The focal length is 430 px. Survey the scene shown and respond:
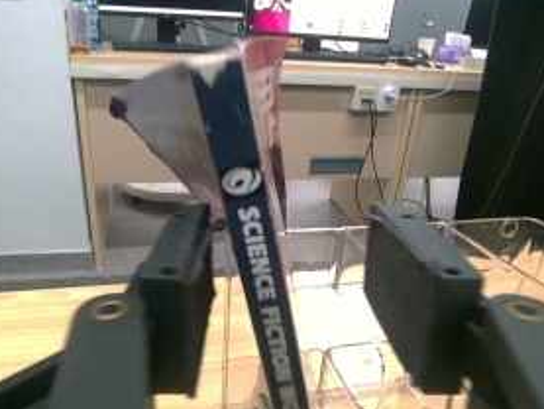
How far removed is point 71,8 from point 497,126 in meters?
1.436

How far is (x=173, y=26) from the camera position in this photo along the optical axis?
67.80 inches

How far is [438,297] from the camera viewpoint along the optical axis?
0.074 m

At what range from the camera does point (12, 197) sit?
4.468 feet

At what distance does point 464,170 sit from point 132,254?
1285mm

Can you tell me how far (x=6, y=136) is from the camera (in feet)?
4.216

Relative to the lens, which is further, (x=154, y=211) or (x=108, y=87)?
(x=154, y=211)

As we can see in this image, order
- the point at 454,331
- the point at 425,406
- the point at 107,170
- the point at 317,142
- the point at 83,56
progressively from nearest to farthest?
the point at 454,331 < the point at 425,406 < the point at 83,56 < the point at 107,170 < the point at 317,142

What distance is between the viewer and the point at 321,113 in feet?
5.112

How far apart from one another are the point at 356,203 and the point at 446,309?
2127 millimetres

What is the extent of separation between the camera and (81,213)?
1.448 meters

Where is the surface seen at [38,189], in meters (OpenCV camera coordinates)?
(-0.781, -0.049, 1.375)

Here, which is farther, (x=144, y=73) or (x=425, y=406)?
(x=144, y=73)

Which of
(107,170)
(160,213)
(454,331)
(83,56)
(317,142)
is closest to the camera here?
(454,331)

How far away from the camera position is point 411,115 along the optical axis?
1656mm

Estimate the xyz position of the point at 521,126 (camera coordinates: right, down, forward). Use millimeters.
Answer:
(817, -254, 1453)

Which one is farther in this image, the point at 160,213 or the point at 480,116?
the point at 160,213

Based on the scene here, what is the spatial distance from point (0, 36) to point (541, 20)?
1612mm

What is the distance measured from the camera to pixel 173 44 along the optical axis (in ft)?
5.609

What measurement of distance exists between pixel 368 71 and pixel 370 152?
30.3 centimetres

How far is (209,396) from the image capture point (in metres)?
0.321

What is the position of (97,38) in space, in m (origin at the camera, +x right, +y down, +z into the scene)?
(-0.584, -0.554, 1.396)

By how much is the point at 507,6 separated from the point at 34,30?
144.7 centimetres
